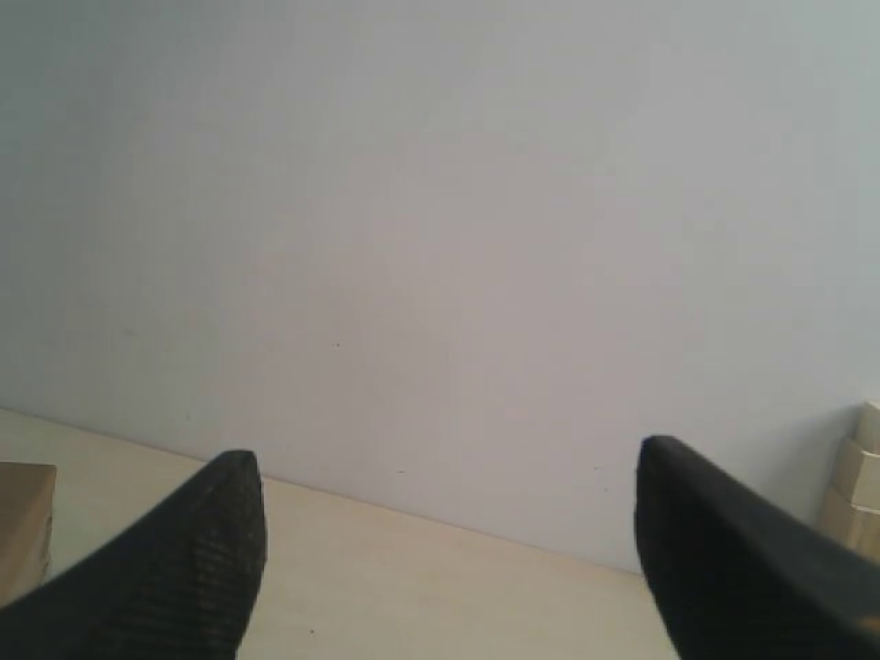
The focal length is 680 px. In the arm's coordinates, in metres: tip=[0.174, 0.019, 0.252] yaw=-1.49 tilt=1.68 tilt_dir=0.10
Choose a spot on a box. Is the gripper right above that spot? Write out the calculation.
Box: at (25, 528)
Where the gripper would land: below the picture
Gap right in the picture: about -0.197 m
Gap up in the picture: about 0.246 m
Picture right, in the arm's axes = (cos(yaw), sin(yaw)) = (cos(-1.49), sin(-1.49)) = (0.081, -0.997)
Picture up, in the arm's axes = (-sin(yaw), cos(yaw)) = (0.997, 0.081)
Move = gap right * picture right + gap up * picture up = -0.197 * (0.081, -0.997) + 0.246 * (0.997, 0.081) = (0.229, 0.216) m
Target = tip + move = (0.174, 0.019) + (0.229, 0.216) = (0.403, 0.235) m
Distance to move = sqrt(0.229^2 + 0.216^2) = 0.315 m
Lined up (within 0.02 m)? 0.315 >= 0.02, so no
